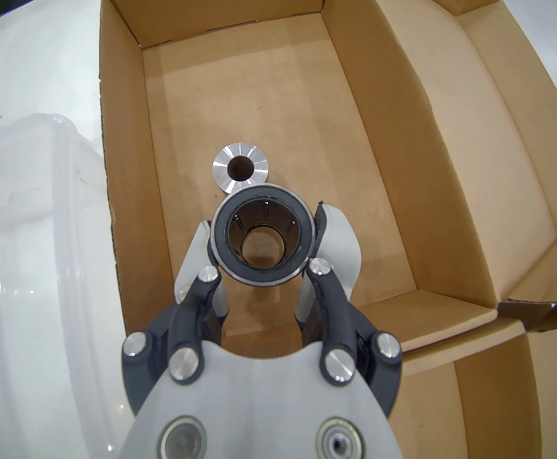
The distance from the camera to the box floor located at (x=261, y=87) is 8 inches.
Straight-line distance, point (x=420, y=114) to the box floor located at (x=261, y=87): 6 inches.
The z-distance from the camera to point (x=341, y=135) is 8 inches.
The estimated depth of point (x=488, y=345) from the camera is 4 inches.
